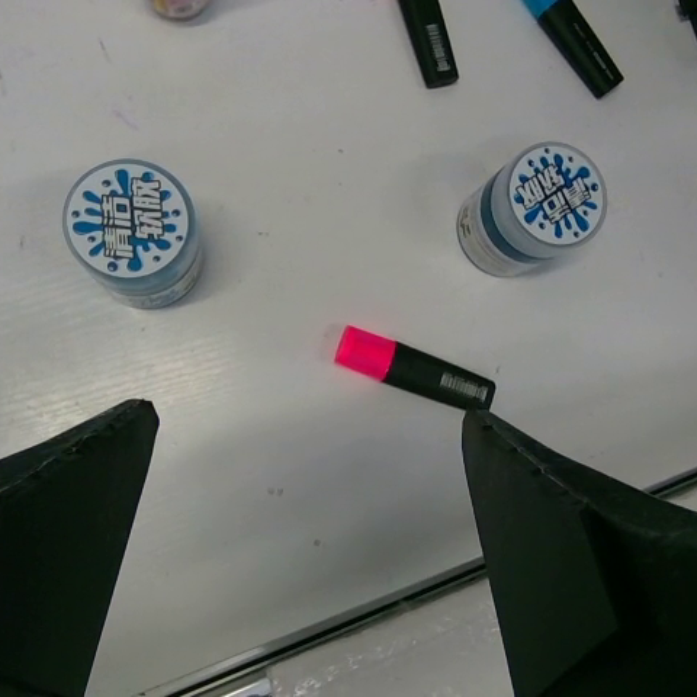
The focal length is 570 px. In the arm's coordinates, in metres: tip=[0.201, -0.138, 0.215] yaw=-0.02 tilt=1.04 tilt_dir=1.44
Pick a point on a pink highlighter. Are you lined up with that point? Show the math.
Pink highlighter: pixel (375, 356)
Spot straight below the gripper: (256, 428)
Gap right in the picture ≈ 0.070 m
Gap up in the picture ≈ 0.044 m
Picture right, in the arm's axes = (cos(yaw), sin(yaw)) = (cos(-0.02), sin(-0.02)) = (1.000, -0.020)
Picture up, in the arm's axes = (-sin(yaw), cos(yaw)) = (0.020, 1.000)
Move = gap right × picture right + gap up × picture up = 0.070 × (1.000, -0.020) + 0.044 × (0.020, 1.000) = (0.071, 0.043) m
Goal = tip + move = (0.201, -0.138) + (0.071, 0.043) = (0.272, -0.095) m
Length of the move = √(0.071² + 0.043²) = 0.083 m
Lined up (within 0.02 m)? 0.083 ≥ 0.02, so no
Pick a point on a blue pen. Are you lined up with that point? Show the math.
Blue pen: pixel (591, 47)
Spot straight below the gripper: (256, 428)
Gap right in the picture ≈ 0.228 m
Gap up in the picture ≈ 0.271 m
Picture right, in the arm's axes = (cos(yaw), sin(yaw)) = (cos(-0.02), sin(-0.02)) = (1.000, -0.020)
Picture up, in the arm's axes = (-sin(yaw), cos(yaw)) = (0.020, 1.000)
Move = gap right × picture right + gap up × picture up = 0.228 × (1.000, -0.020) + 0.271 × (0.020, 1.000) = (0.233, 0.266) m
Goal = tip + move = (0.201, -0.138) + (0.233, 0.266) = (0.434, 0.128) m
Length of the move = √(0.233² + 0.266²) = 0.354 m
Lined up (within 0.02 m)? 0.354 ≥ 0.02, so no
